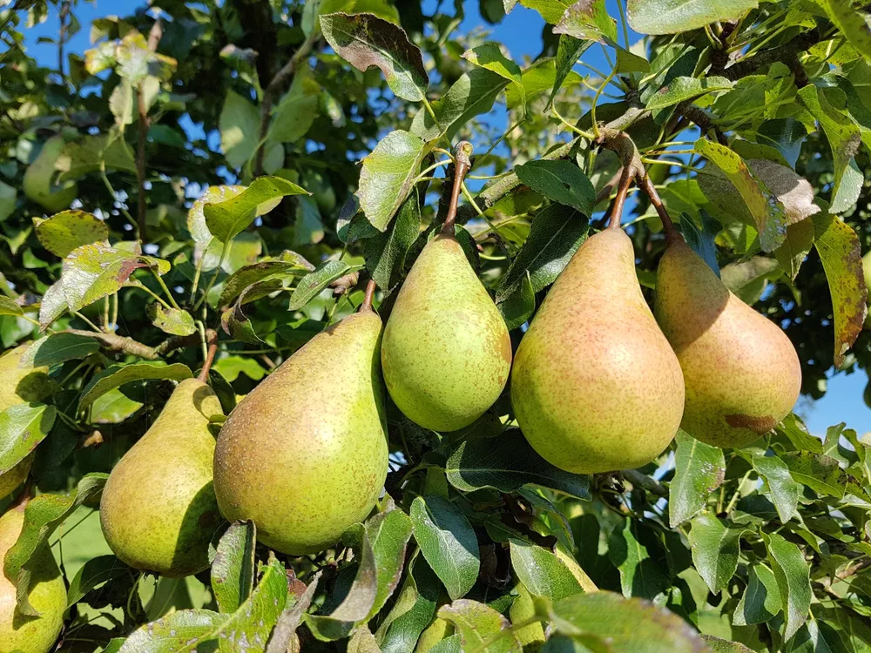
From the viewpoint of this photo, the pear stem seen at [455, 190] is 40.4 cm away.
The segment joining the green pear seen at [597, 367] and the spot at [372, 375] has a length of 10.2 cm.
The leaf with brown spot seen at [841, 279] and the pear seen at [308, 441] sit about 23.8 cm from each other.
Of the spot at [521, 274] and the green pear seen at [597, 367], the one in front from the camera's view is the green pear seen at [597, 367].
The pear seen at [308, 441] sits 34.8 cm from the camera.
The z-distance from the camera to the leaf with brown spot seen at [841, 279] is 39.1 cm.
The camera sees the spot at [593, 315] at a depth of 35.0 cm.
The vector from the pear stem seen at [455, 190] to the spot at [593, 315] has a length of 9.4 cm.
